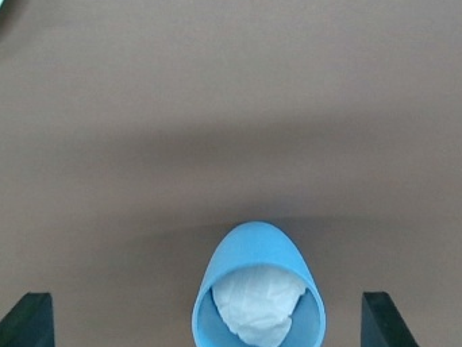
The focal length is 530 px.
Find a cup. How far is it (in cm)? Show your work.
Location: (254, 253)
Edges: (192, 333), (314, 279)
Size in the image = sqrt((314 - 192)**2 + (333 - 279)**2) = 133 px
Actual size ~ 8.2 cm
Distance = focal length * actual size / size in the image = 530 * 8.2 / 133 = 32.7 cm
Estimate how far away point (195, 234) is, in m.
0.403
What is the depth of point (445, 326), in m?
0.414
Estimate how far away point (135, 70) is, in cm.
38.6
